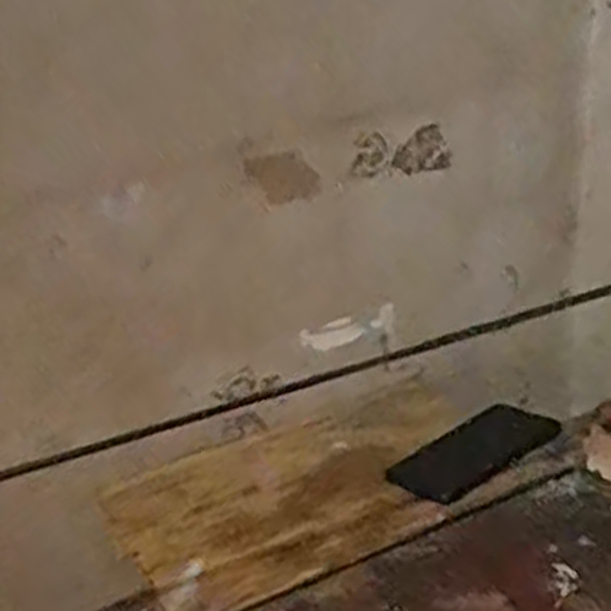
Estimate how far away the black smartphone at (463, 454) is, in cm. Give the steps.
Edges: (386, 478), (561, 423)
Physical span across the line of sight: about 16.3 cm
Span in pixels = sqrt((561 - 386)^2 + (478 - 423)^2) = 183 px
Focal length: about 980 px
Depth = focal length * physical span / span in pixels = 980 * 16.3 / 183 = 87.3 cm
